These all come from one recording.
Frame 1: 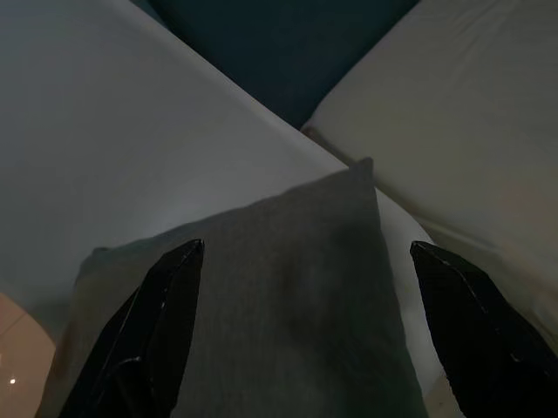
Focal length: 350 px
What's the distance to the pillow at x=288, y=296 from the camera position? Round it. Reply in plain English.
Approximately 11 in.
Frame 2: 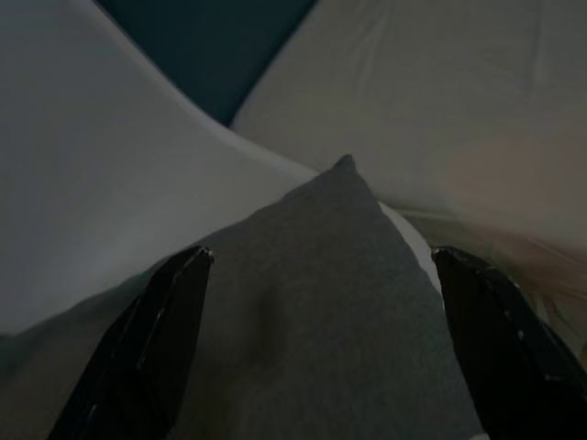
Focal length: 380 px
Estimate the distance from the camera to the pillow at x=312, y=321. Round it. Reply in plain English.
Its depth is about 10 in.
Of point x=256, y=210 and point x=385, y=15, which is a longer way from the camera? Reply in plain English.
The farther one is point x=385, y=15.
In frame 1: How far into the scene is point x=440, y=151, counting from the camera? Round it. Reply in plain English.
I'd say 16 in.
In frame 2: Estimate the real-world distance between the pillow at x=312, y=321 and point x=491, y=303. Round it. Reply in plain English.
Roughly 7 in in a straight line.
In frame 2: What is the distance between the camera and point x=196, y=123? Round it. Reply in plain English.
Point x=196, y=123 sits about 16 in away.
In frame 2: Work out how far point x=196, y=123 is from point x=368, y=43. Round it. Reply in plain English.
The distance is about 13 in.
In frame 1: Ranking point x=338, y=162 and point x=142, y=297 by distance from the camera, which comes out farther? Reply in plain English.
Probably point x=338, y=162.
